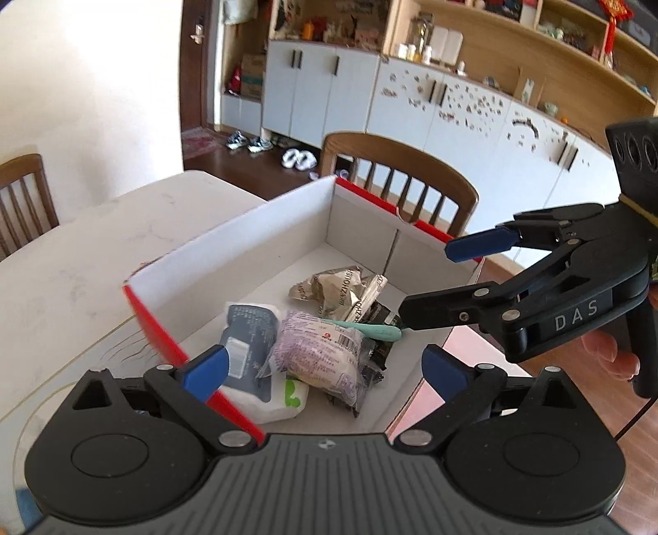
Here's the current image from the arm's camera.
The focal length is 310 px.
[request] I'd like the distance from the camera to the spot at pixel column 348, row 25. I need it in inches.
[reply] Approx. 67.7 inches.
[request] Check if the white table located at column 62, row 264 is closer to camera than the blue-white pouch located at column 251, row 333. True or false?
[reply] False.
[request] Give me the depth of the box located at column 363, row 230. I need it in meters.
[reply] Approx. 0.386 meters.
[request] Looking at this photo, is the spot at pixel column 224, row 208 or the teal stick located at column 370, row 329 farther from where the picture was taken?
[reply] The spot at pixel column 224, row 208.
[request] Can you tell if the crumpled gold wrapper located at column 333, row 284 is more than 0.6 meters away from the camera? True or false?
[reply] False.
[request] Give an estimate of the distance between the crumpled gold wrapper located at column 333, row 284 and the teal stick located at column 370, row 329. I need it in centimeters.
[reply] Approx. 6.2 centimeters.
